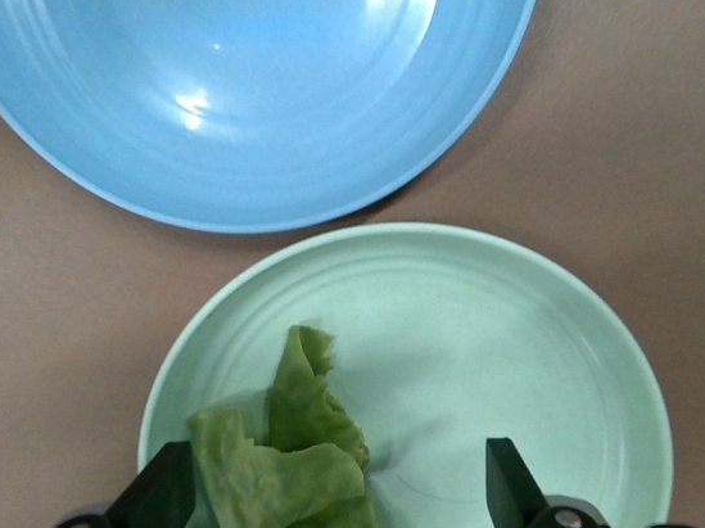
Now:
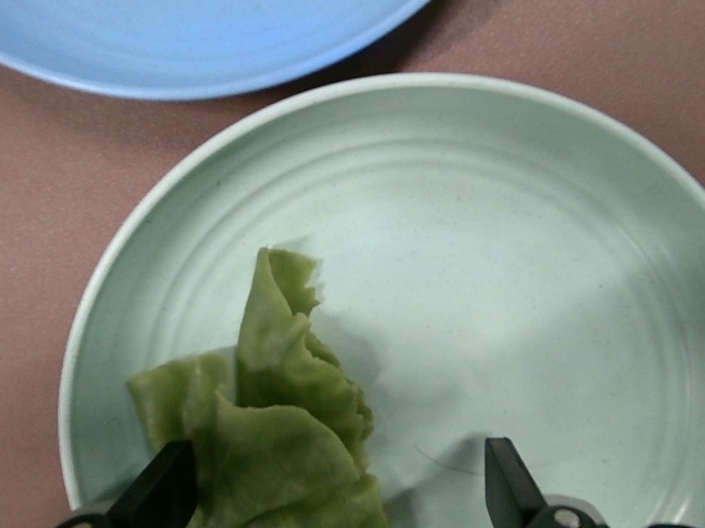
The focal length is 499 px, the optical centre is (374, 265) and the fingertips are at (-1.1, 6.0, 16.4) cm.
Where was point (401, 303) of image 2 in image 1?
[393, 370]
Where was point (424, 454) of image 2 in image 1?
[406, 483]
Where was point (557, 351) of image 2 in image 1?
[510, 411]
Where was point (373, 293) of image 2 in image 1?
[373, 362]
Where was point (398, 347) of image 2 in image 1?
[390, 403]
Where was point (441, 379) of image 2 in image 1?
[421, 428]
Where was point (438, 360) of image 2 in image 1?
[420, 413]
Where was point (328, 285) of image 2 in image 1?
[339, 355]
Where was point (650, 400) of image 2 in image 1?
[579, 449]
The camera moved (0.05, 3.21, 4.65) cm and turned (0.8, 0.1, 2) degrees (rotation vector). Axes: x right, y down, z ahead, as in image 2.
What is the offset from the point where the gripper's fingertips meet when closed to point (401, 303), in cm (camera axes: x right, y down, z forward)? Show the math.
Match in image 1: (393, 370)
Lens distortion: small
With the camera's turn undone = (393, 370) rotated by (-0.8, -0.1, -2) degrees = (396, 377)
Shift in y = 377 − 303 = 74 px
Pixels from centre = 377 − 265 = 112 px
Depth = (focal length × move down − pixels from centre × move ahead) ÷ shift = (499 × 3.21 − 112 × 4.65) ÷ 74 = (1601.79 − 520.8) ÷ 74 = 1080.99 ÷ 74 = 14.6 cm
Right of the camera = (x − centre x) × depth ÷ focal length = (401 − 374) × 14.6 ÷ 499 = 0.8 cm
Down from the camera = (y − centre y) × depth ÷ focal length = (303 − 265) × 14.6 ÷ 499 = 1.1 cm
Offset = (right, down, depth) − fingertips = (0.8, 1.1, 14.6) − (-1.1, 6.0, 16.4) = (1.9, -4.9, -1.8) cm
If I closed now, would that point be between the fingertips? no
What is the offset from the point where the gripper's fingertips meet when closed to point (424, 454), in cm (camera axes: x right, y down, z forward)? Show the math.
Match in image 1: (406, 483)
Lens distortion: small
With the camera's turn undone = (406, 483) rotated by (-0.8, -0.1, -2) degrees = (413, 490)
Shift in y = 490 − 454 = 36 px
Pixels from centre = 490 − 265 = 225 px
Depth = (focal length × move down − pixels from centre × move ahead) ÷ shift = (499 × 3.21 − 225 × 4.65) ÷ 36 = (1601.79 − 1046.25) ÷ 36 = 555.54 ÷ 36 = 15.4 cm
Right of the camera = (x − centre x) × depth ÷ focal length = (424 − 374) × 15.4 ÷ 499 = 1.5 cm
Down from the camera = (y − centre y) × depth ÷ focal length = (454 − 265) × 15.4 ÷ 499 = 5.8 cm
Offset = (right, down, depth) − fingertips = (1.5, 5.8, 15.4) − (-1.1, 6.0, 16.4) = (2.6, -0.2, -1.0) cm
If I closed now, would that point be between the fingertips? maybe
